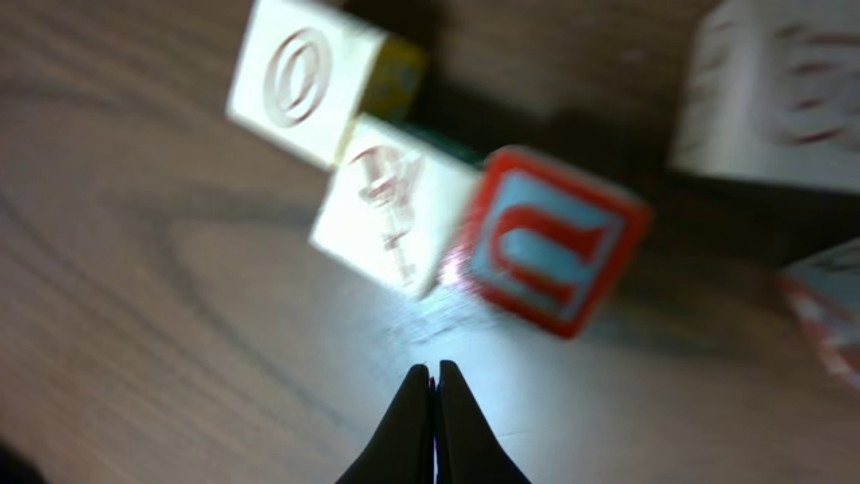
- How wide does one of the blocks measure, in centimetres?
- 2.9cm
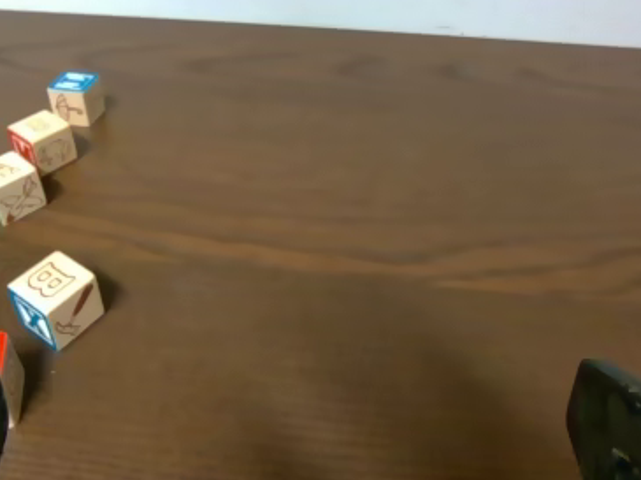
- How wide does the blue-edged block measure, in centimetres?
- 4.2cm
